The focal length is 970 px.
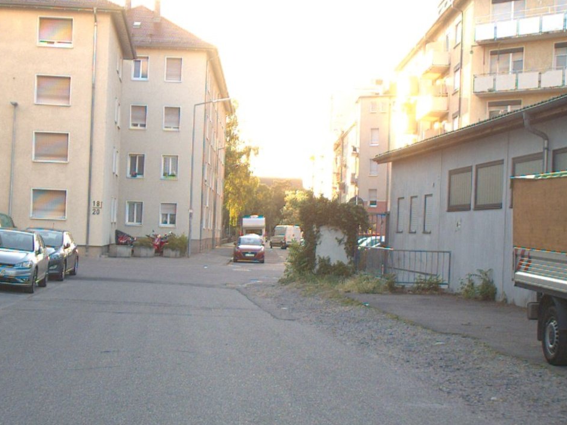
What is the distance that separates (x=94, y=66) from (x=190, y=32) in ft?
62.6

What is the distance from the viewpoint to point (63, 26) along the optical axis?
48.6 m

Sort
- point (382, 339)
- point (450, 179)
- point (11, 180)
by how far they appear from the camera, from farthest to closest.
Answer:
point (11, 180)
point (450, 179)
point (382, 339)

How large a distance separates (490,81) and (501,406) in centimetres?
4742

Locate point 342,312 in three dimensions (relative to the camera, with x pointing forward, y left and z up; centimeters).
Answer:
(1951, -119, -193)

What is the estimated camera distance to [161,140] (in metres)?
65.2

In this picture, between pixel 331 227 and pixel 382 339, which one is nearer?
pixel 382 339

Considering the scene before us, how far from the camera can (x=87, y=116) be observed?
48381 mm

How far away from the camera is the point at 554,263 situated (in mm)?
11525

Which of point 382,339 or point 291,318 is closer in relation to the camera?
point 382,339

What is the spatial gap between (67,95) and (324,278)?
77.9 feet

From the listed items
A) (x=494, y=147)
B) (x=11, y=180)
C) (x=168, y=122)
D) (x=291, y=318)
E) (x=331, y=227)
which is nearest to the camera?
(x=291, y=318)

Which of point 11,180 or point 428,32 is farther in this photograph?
point 428,32

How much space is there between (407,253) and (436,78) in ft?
131

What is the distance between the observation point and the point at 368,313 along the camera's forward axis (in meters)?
18.8

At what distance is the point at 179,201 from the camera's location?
214 ft

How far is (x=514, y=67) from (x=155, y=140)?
23.6m

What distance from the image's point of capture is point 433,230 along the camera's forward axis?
1056 inches

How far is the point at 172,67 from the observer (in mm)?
65548

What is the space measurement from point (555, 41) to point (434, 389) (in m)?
46.7

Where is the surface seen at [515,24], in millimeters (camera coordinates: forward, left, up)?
(53873, -12675, 9810)

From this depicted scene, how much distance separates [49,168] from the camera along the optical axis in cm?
4815

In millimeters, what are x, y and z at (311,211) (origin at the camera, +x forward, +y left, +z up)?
(31291, -901, 39)
